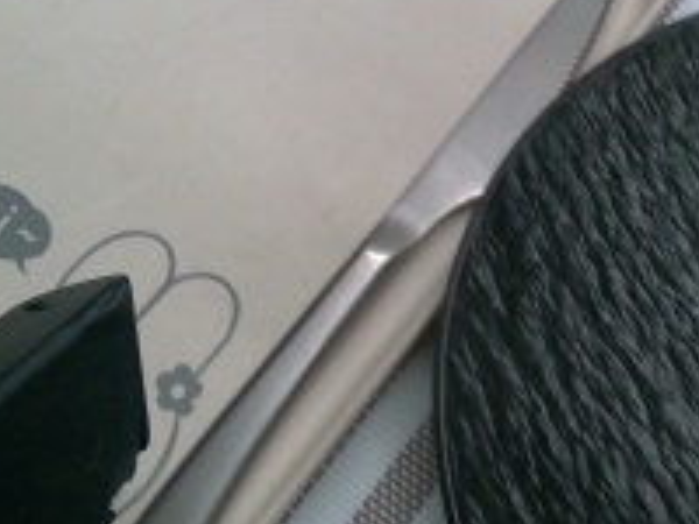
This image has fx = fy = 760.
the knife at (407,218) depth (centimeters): 19.8
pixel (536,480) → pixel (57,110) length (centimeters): 17.1
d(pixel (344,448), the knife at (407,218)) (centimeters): 6.0
